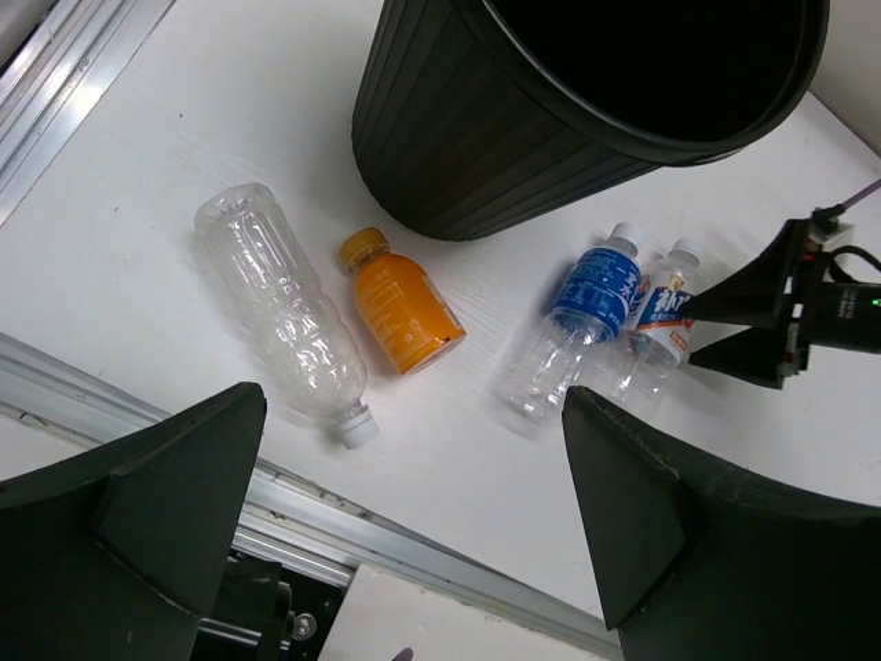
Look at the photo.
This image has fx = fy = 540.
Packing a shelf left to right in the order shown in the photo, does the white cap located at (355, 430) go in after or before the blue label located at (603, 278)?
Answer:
before
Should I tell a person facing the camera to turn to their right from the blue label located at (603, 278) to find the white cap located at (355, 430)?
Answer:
yes
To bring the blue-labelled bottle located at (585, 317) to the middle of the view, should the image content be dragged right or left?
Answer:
left
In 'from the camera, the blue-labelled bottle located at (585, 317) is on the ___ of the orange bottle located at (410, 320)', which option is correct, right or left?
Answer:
right
